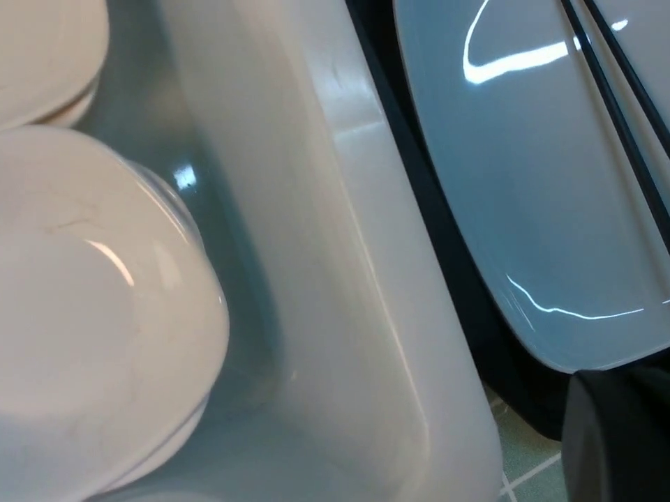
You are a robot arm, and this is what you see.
Distance to the surface at [82, 130] exceeds distance to the surface at [308, 143] by how much? Answer: 11.0 cm
Which is more close to camera, the surface at [629, 137] or the surface at [434, 333]? Answer: The surface at [434, 333]
At what distance from the camera does the surface at [514, 368] appear? Answer: 31.2 cm
Find out if the surface at [651, 310] is farther than 80 cm from the camera Answer: No
Where along the depth axis is the surface at [292, 410], counting from the camera? Answer: 27.4 cm
The surface at [82, 130] is how far from the surface at [308, 143]? Answer: 15.2 cm
